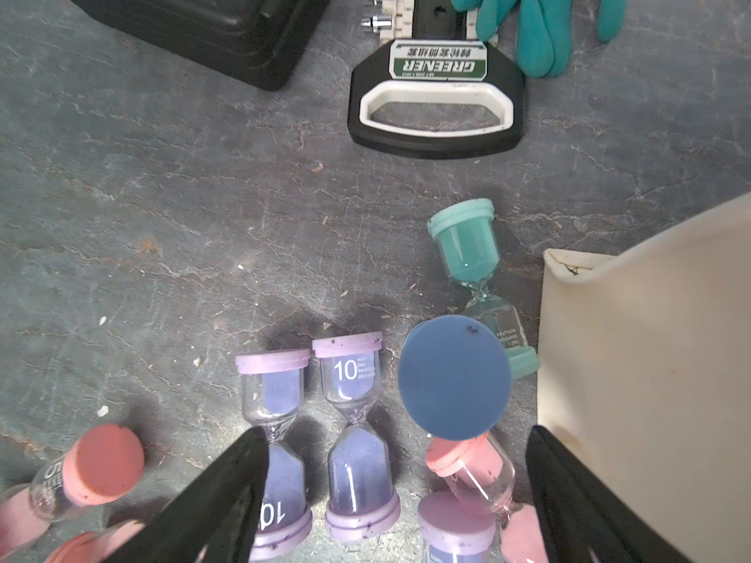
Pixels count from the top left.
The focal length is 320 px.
How far ahead of the fingertips, in the direction they point, is the purple hourglass at (364, 503)? Answer in a sentence.

In the gripper's forward direction, the gap from the tips to the purple hourglass at (364, 503) measures 39 millimeters.

Lining up with the purple hourglass at (364, 503) — what's the left/right and up/down move for the gripper? Answer in a sentence.

The planar move that aligns the end effector with the purple hourglass at (364, 503) is 20 millimeters left and 94 millimeters down.

